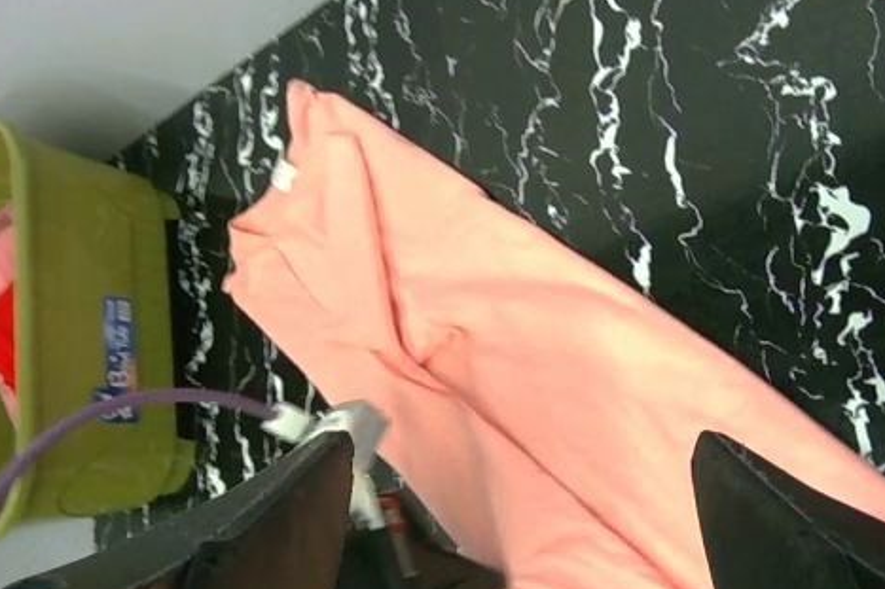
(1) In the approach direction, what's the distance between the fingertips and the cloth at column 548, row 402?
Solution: About 22.3 centimetres
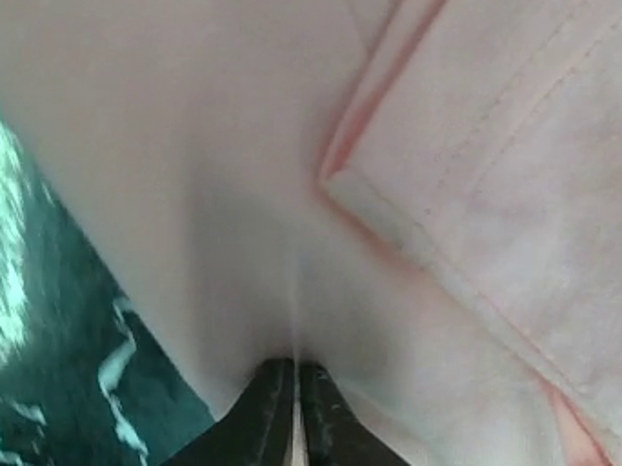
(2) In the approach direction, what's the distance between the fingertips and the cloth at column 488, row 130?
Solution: About 1.7 centimetres
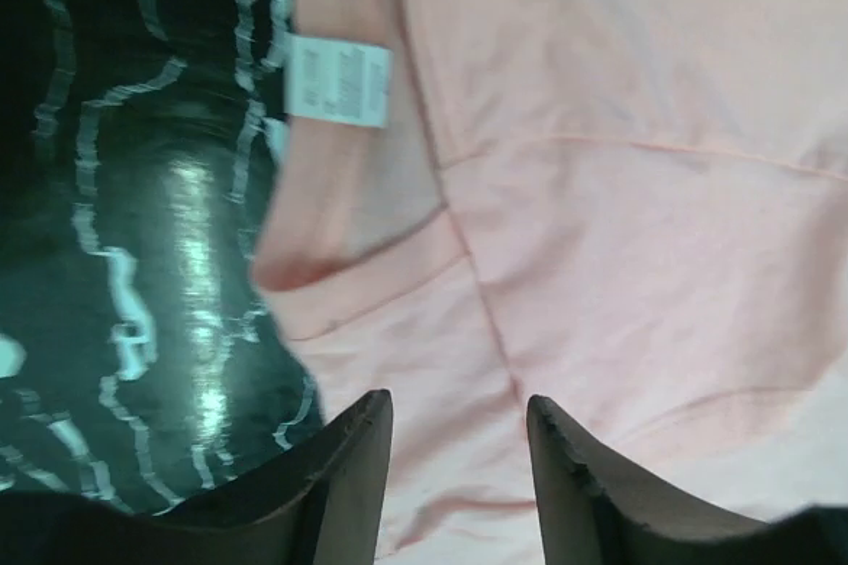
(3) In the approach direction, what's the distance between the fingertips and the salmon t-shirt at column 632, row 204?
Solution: About 11.1 centimetres
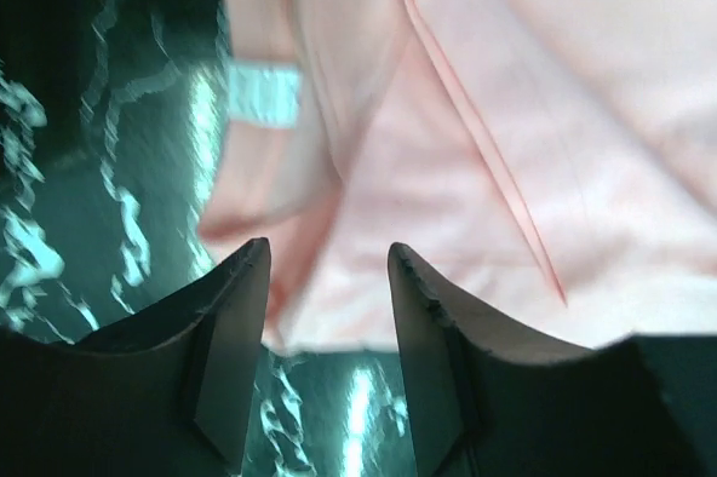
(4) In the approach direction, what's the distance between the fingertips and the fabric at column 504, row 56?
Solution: About 9.9 centimetres
